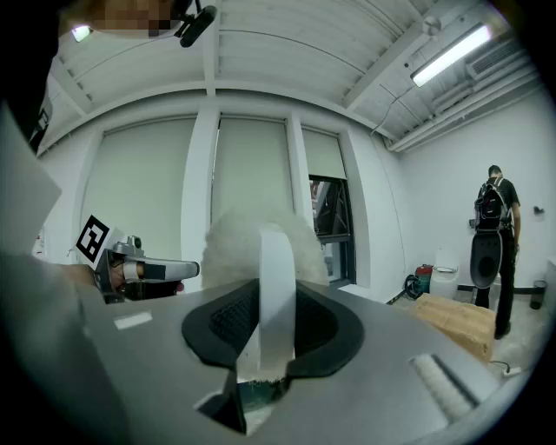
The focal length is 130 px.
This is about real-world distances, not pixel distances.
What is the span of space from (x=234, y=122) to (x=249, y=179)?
76.9 centimetres

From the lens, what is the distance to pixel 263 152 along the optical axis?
4.334 ft

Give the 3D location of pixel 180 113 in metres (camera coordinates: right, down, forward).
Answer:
(-1.119, -1.207, 1.045)

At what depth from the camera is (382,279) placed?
138.0cm

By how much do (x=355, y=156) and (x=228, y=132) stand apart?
1584 millimetres

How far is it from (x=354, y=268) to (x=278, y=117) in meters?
2.17

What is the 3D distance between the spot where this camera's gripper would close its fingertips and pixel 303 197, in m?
1.12

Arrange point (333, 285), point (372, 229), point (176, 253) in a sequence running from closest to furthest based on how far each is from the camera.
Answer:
point (176, 253)
point (372, 229)
point (333, 285)

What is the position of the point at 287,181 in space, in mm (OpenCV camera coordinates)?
(95, -396, 1351)

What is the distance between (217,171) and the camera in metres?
1.16

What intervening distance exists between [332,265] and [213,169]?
74.02 inches

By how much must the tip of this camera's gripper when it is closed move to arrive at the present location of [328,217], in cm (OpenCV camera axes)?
(70.8, -6.8, 163.8)

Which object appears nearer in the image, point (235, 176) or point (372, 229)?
point (235, 176)

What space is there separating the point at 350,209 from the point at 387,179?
2.886 ft

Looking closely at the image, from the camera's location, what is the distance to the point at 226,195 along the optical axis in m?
1.15

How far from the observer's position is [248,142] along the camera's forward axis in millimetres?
1289

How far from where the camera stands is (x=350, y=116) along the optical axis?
140.6 centimetres

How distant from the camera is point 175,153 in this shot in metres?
1.04

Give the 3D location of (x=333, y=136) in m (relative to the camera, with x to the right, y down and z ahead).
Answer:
(0.811, -1.220, 1.665)

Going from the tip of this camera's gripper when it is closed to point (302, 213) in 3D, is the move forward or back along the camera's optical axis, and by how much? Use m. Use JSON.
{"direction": "forward", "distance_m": 1.066}

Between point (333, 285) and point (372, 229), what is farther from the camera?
point (333, 285)

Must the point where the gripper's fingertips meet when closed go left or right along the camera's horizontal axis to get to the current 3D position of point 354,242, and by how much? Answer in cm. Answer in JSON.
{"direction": "right", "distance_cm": 99.8}

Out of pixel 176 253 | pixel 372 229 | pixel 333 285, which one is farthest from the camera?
pixel 333 285

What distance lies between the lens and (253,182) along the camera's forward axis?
1.24 meters

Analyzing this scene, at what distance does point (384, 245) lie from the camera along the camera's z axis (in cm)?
143.6

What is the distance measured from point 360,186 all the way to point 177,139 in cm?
215.9

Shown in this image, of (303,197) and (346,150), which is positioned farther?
(346,150)
